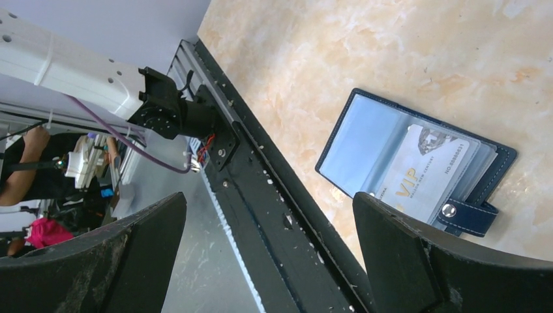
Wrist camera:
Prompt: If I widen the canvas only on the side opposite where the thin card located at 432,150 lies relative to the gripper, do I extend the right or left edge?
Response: left

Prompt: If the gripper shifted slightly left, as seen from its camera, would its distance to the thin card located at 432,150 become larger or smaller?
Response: larger

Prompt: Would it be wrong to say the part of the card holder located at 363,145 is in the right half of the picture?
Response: no

